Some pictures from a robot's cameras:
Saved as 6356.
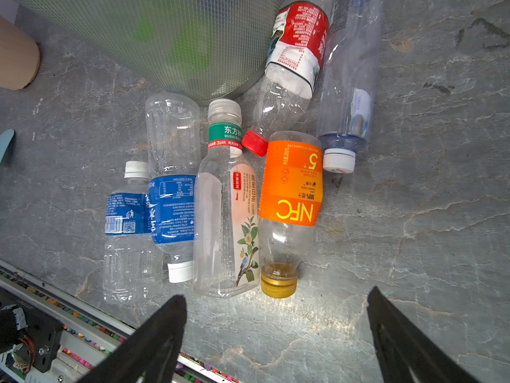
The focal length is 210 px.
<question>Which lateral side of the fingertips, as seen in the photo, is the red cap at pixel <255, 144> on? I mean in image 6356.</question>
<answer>left</answer>
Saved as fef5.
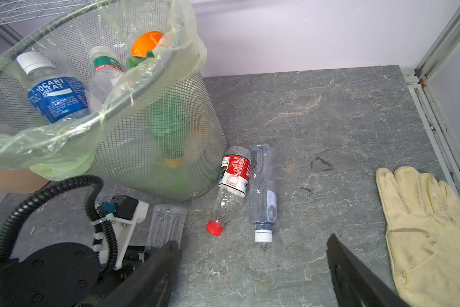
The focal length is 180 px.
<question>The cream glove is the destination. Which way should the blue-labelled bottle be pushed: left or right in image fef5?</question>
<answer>right</answer>
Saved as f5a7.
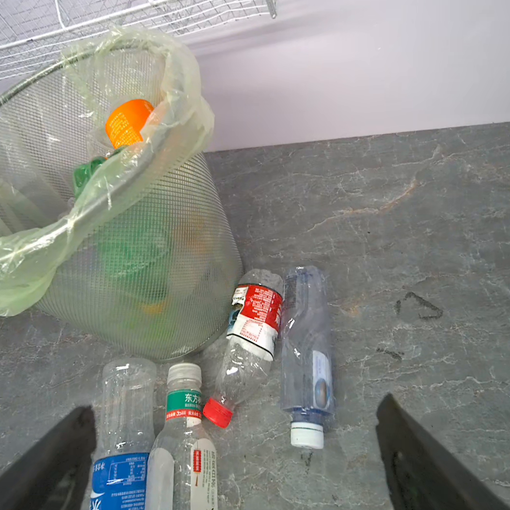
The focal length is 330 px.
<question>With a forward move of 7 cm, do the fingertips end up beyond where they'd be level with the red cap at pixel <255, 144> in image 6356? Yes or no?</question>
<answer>no</answer>
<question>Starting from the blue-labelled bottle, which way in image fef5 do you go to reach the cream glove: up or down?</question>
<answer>down</answer>
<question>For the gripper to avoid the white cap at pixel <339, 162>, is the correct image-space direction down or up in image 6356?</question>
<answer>down</answer>
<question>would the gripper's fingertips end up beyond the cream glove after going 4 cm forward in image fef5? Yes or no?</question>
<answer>no</answer>
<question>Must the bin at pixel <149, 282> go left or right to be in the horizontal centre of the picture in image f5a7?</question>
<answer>right</answer>
